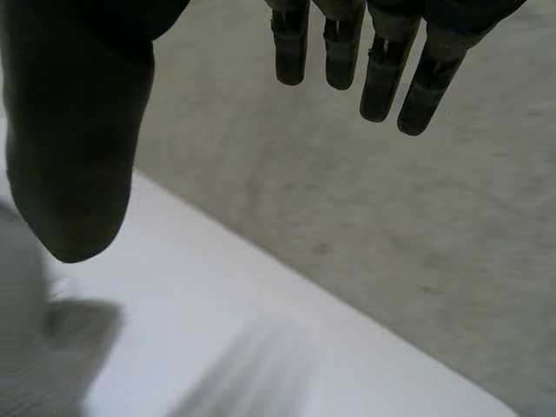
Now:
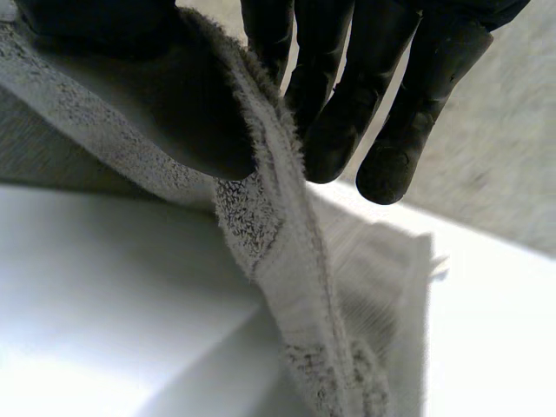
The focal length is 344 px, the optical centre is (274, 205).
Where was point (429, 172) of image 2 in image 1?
[290, 234]
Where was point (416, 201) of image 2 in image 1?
[278, 255]
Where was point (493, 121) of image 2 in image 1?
[338, 206]
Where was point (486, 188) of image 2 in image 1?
[327, 254]
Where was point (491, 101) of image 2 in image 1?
[338, 191]
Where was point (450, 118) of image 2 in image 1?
[310, 196]
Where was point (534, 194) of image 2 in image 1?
[357, 265]
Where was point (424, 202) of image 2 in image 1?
[284, 256]
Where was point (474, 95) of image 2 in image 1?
[328, 184]
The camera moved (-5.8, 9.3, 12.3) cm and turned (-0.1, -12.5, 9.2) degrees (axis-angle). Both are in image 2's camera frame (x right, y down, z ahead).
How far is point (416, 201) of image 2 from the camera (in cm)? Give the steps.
In image 1: (278, 255)
Lens distortion: small
Corrected for the turn = (278, 255) rotated by (0.1, 12.5, -9.2) degrees = (362, 248)
Parallax in x = 362 - 416 = -54 px
Pixels from centre = 362 - 274 = 88 px
Depth = (focal length · move right - pixels from centre · move ahead) / parallax = (344 · (-5.8) - 88 · 12.3) / (-54) = (-1995.2 - 1082.4) / (-54) = -3077.6 / (-54) = 57.0 cm
